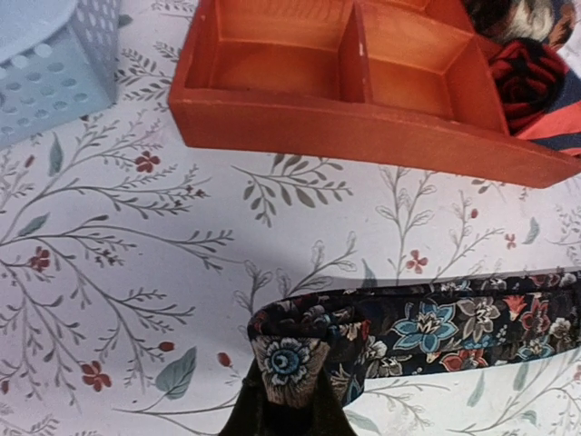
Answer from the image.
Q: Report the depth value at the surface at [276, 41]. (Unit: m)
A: Looks like 0.19m.
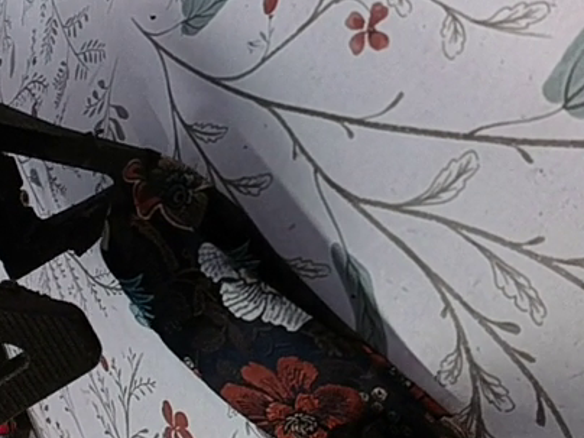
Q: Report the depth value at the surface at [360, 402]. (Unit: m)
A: Looks like 0.09m.
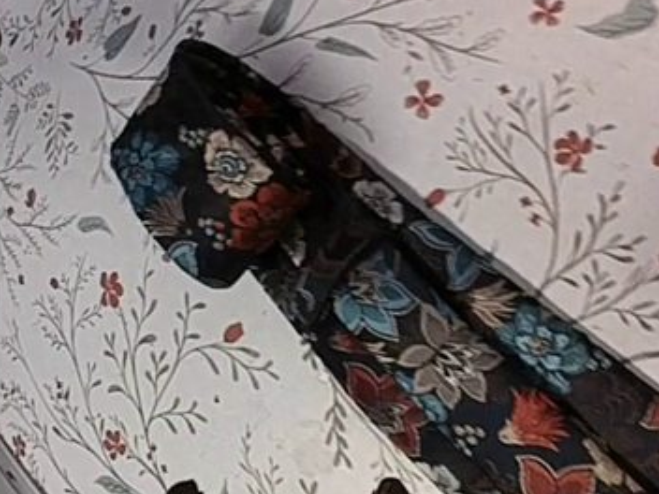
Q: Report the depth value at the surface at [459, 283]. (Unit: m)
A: Looks like 0.20m.
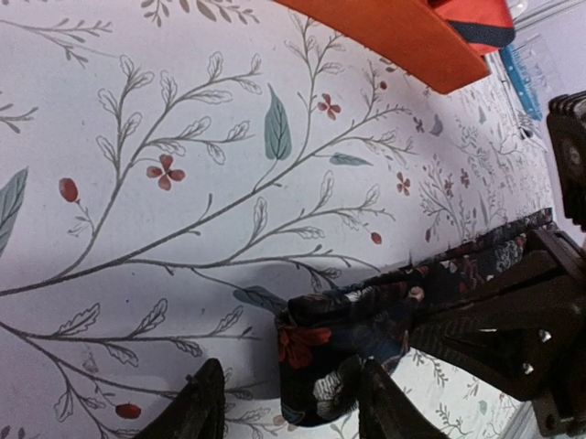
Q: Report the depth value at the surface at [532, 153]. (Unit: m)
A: Looks like 0.44m.
